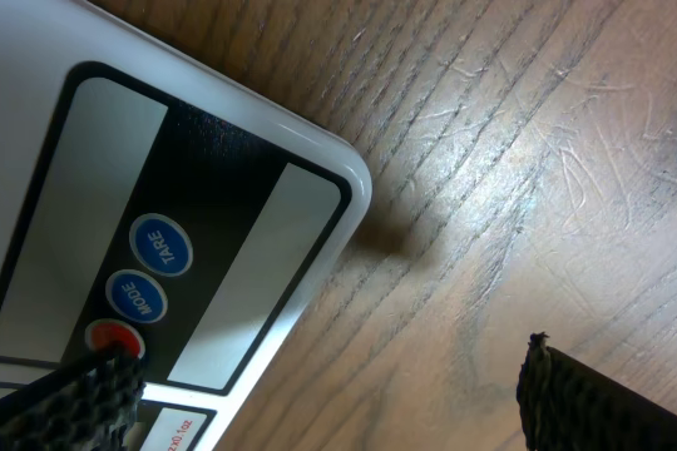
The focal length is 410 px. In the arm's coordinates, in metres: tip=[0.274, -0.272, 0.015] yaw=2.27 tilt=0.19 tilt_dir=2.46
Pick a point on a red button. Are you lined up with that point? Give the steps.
Red button: at (108, 331)
Going straight down, the gripper lands at: (312, 303)
Gap right in the image ≈ -0.048 m
Gap up in the image ≈ 0.011 m (measured parallel to the ground, though from here the point appears below the landing spot)
Image right, in the arm's axes = (cos(yaw), sin(yaw)) = (cos(2.27), sin(2.27)) = (-0.644, 0.765)
Image up, in the arm's axes = (-sin(yaw), cos(yaw)) = (-0.765, -0.644)
Move = gap right × image right + gap up × image up = -0.048 × (-0.644, 0.765) + 0.011 × (-0.765, -0.644) = (0.022, -0.044) m
Target = tip + move = (0.274, -0.272) + (0.022, -0.044) = (0.296, -0.316) m
Length of the move = √(0.022² + (-0.044)²) = 0.049 m
Lined up (within 0.02 m)? 0.049 ≥ 0.02, so no
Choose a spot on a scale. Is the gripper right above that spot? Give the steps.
Scale: at (149, 206)
Going straight down, the gripper lands at: (312, 303)
Gap right in the image ≈ -0.034 m
Gap up in the image ≈ 0.042 m
Image right, in the arm's axes = (cos(yaw), sin(yaw)) = (cos(2.27), sin(2.27)) = (-0.644, 0.765)
Image up, in the arm's axes = (-sin(yaw), cos(yaw)) = (-0.765, -0.644)
Move = gap right × image right + gap up × image up = -0.034 × (-0.644, 0.765) + 0.042 × (-0.765, -0.644) = (-0.010, -0.053) m
Target = tip + move = (0.274, -0.272) + (-0.010, -0.053) = (0.264, -0.325) m
Length of the move = √((-0.010)² + (-0.053)²) = 0.054 m
Lined up (within 0.02 m)? 0.054 ≥ 0.02, so no
